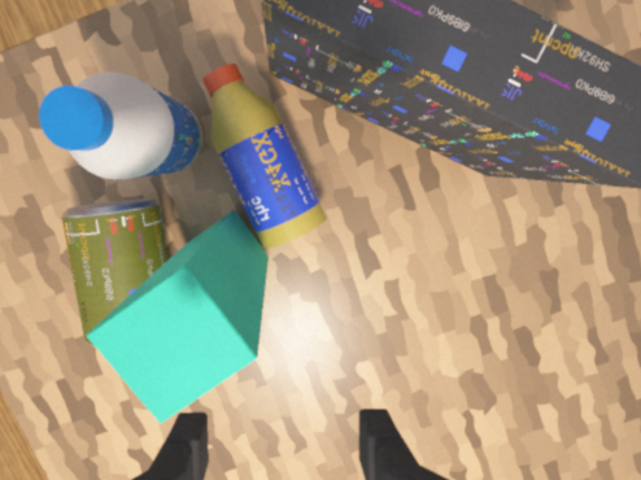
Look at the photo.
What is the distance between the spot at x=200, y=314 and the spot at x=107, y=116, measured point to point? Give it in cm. 11
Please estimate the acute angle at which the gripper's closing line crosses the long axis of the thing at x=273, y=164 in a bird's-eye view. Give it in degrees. 66
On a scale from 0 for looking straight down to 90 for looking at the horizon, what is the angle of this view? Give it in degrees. 12
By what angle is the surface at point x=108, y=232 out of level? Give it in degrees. 14
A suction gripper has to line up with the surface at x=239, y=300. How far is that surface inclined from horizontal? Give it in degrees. 90
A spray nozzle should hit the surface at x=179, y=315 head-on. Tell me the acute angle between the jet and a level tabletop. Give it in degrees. 90
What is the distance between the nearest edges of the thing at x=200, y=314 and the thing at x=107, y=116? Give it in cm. 5
